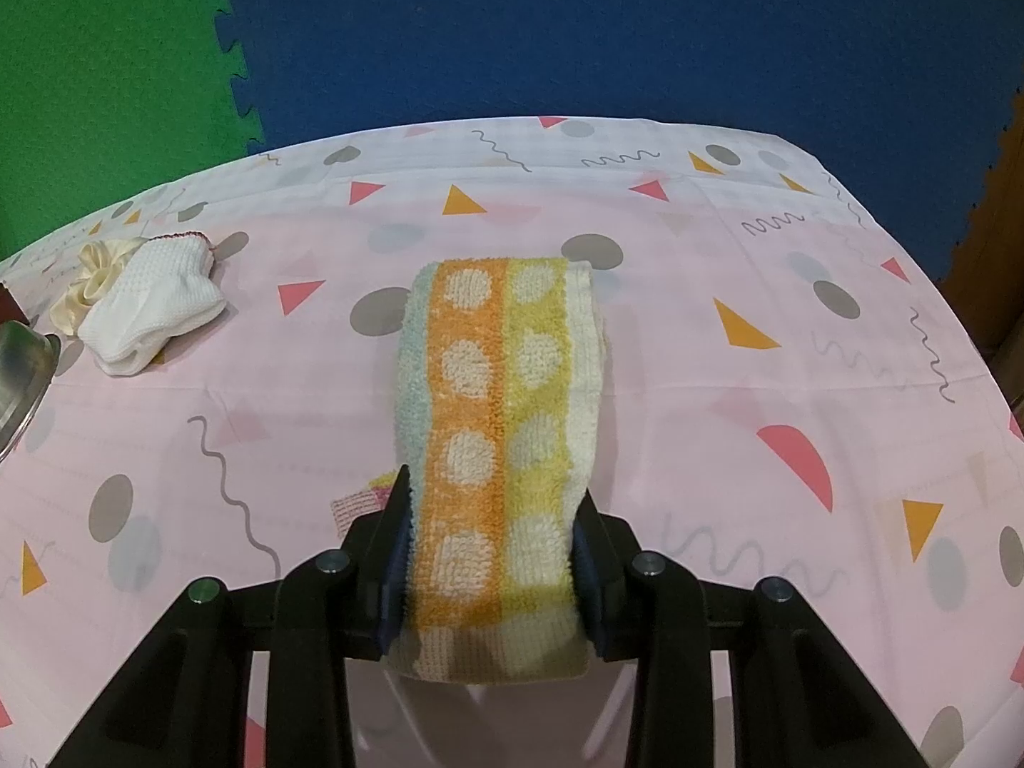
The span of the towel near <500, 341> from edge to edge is 1.7 in.
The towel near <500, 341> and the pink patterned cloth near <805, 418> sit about 4.8 in from each other.
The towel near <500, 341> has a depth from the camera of 4.6 in.
